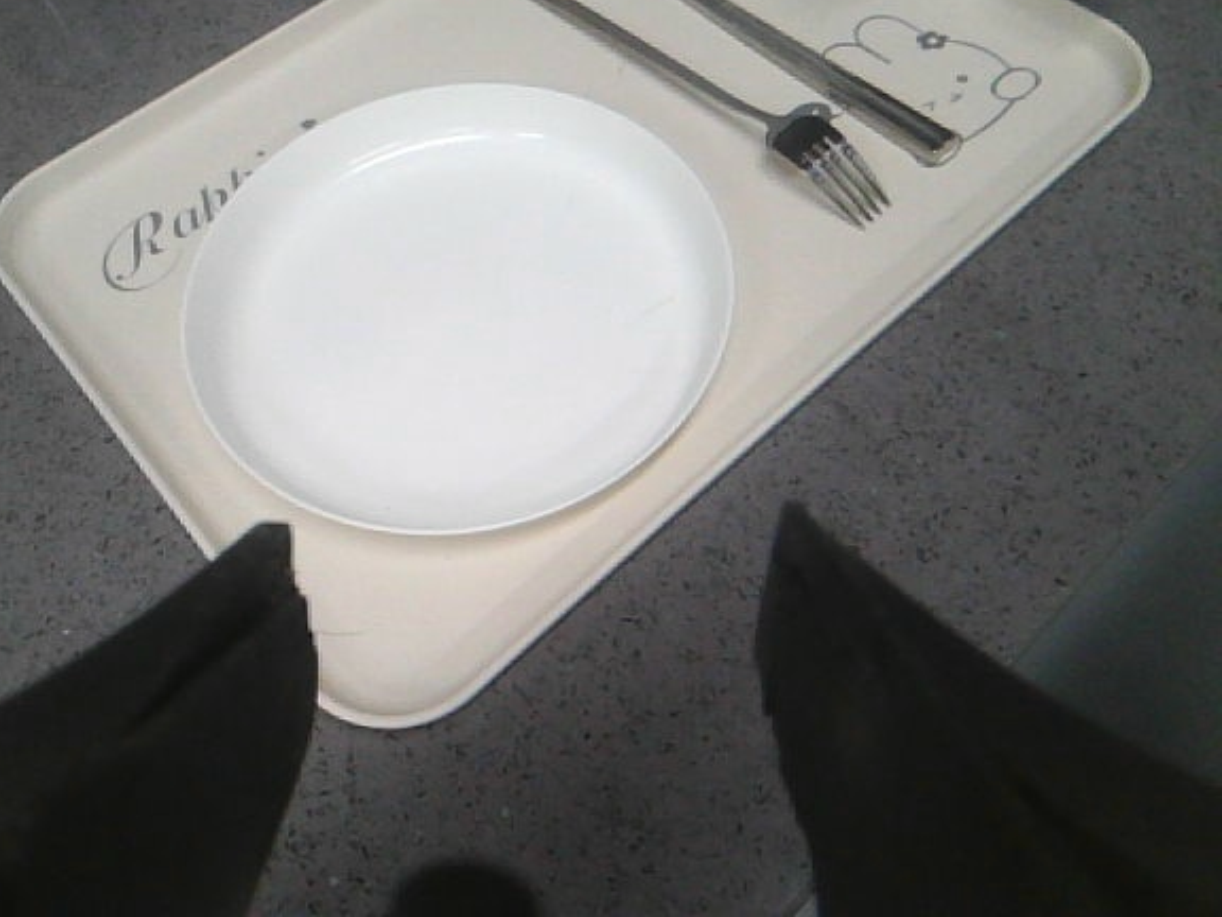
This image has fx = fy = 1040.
Is the pixel column number of the slim shiny silver metal utensil near (917,132) lower than that of the image's centre column?
=> No.
Compared with panning left, does panning the camera right carry more or less chance of the slim shiny silver metal utensil near (917,132) blocking the middle of the view?
=> More.
Pulling the fork near (805,136) to centre it in the picture: is the leading edge its right or left side?
=> Left.
